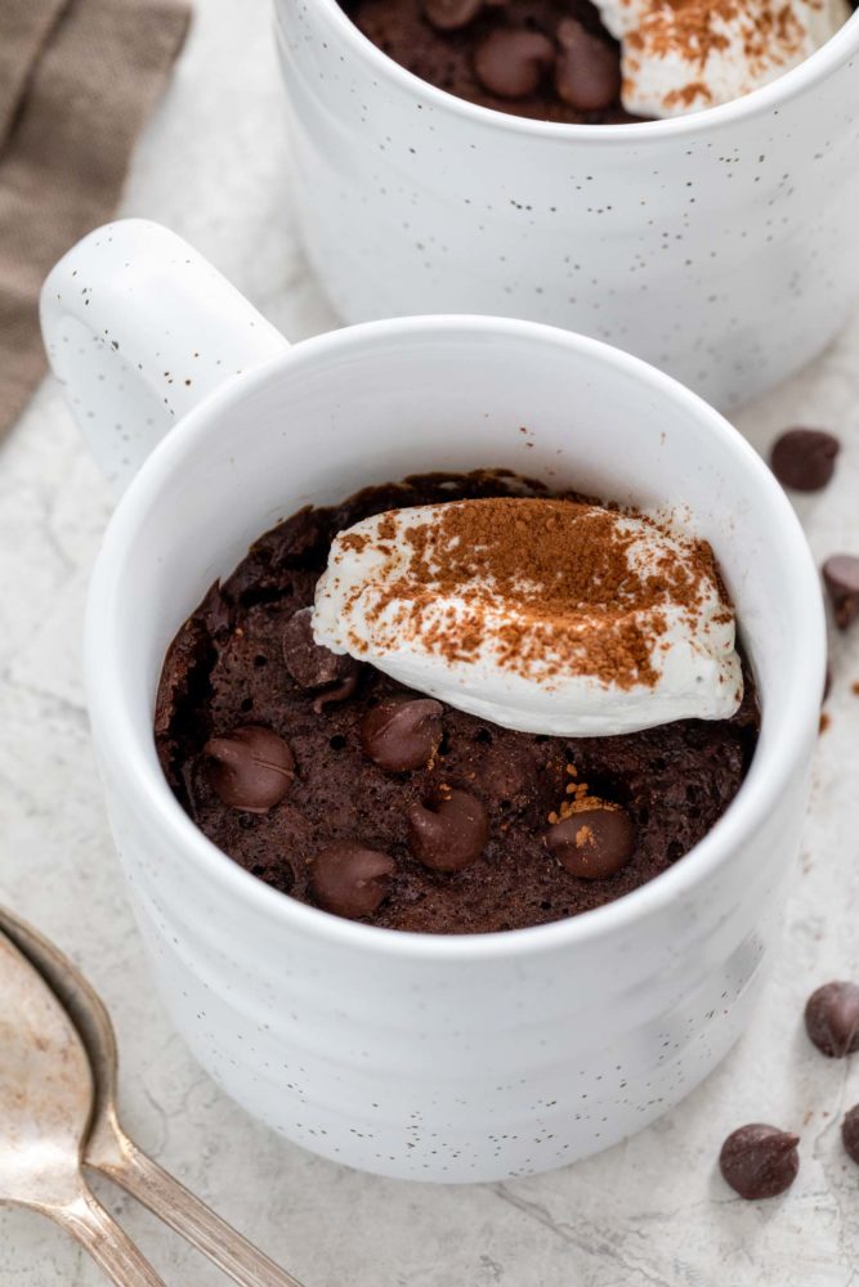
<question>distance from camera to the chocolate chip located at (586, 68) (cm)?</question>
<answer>40.1 centimetres</answer>
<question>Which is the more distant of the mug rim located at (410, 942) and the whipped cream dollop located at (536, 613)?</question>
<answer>the whipped cream dollop</answer>
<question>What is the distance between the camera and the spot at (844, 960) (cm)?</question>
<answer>38.7 centimetres</answer>
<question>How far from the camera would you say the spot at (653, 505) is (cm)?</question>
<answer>34.6 centimetres</answer>
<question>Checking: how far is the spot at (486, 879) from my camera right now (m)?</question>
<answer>0.335 metres</answer>
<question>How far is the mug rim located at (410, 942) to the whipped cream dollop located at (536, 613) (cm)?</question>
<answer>6.0 centimetres</answer>
